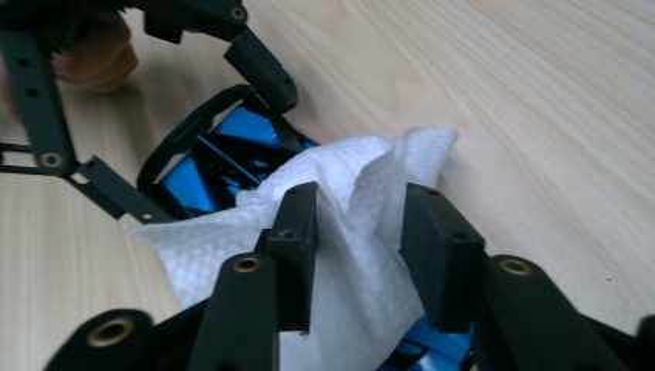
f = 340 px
Input: Let me know the depth of the surface at 490,48. Report lengths in inches. No need to be exact. Format: JSON
Output: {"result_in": 7}
Input: What's the camera depth reading for the surface at 335,124? Report lengths in inches. No need to be exact. Format: JSON
Output: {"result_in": 7}
Input: how far between the surface at 76,218 and the surface at 215,44
Report lengths in inches. No need to be exact. Format: JSON
Output: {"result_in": 6}
Input: At what distance from the camera does the surface at 388,255 appear? Report lengths in inches. No need to be exact. Format: JSON
Output: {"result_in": 4}
Input: how far between the surface at 388,255 and the surface at 490,48
Report lengths in inches. No need to be exact. Format: JSON
Output: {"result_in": 6}
Input: how about the surface at 215,44, is it farther than 18 inches from the camera
Format: JSON
Output: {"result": false}
